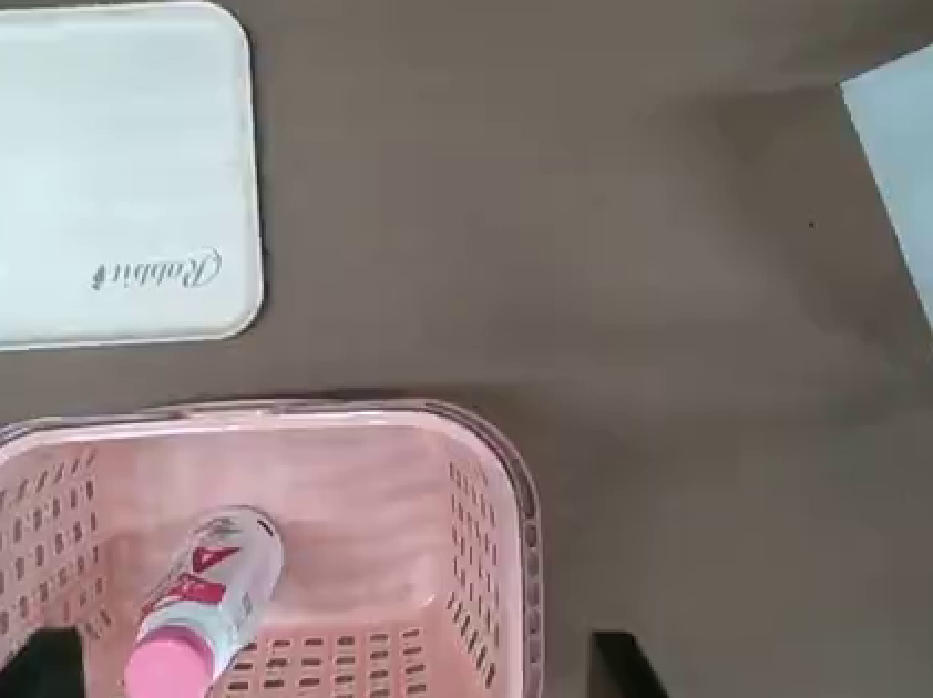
- tool-frame planar gripper move to the pink basket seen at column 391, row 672: Right: 0.5 cm, then down: 18.7 cm
- the bottle L/R of the fingertips: Left
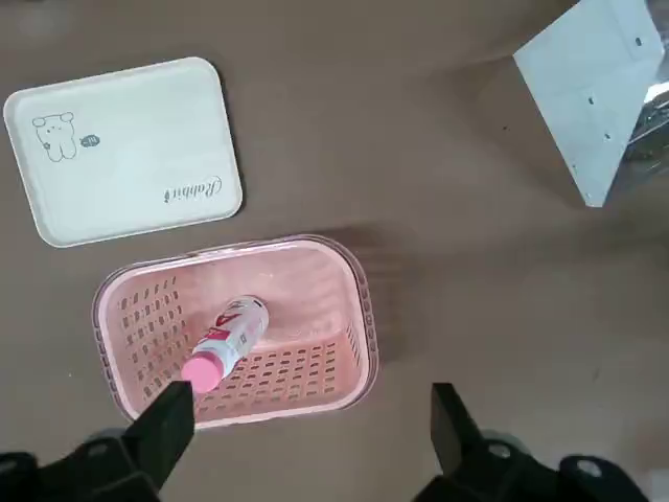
- the bottle L/R of the fingertips: Left
